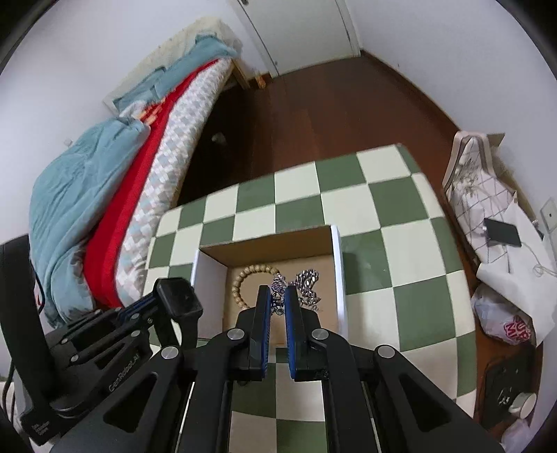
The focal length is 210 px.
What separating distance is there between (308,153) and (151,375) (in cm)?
109.4

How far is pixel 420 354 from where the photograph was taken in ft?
0.58

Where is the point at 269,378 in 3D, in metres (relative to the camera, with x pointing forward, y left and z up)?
(0.233, 0.009, -0.182)

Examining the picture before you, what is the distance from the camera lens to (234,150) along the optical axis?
4.223 ft

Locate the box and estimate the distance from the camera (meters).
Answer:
(337, 272), 0.194 meters

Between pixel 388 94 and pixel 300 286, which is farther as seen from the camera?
pixel 388 94

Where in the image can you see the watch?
[178,300]

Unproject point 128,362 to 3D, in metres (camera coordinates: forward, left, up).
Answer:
(0.087, 0.087, -0.073)

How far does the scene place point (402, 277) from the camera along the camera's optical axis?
229mm

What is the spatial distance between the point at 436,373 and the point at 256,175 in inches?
42.66

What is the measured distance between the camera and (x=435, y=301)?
19.8 centimetres

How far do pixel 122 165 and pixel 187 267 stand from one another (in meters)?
0.57

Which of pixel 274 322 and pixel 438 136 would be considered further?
pixel 438 136

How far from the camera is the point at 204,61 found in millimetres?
1194

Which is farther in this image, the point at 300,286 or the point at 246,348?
the point at 300,286

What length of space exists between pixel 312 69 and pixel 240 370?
2.23 meters

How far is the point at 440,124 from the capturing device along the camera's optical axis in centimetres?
80.2

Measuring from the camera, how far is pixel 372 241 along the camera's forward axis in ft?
0.87

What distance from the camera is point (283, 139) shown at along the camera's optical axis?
1.15 metres

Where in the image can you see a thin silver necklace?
(277,288)
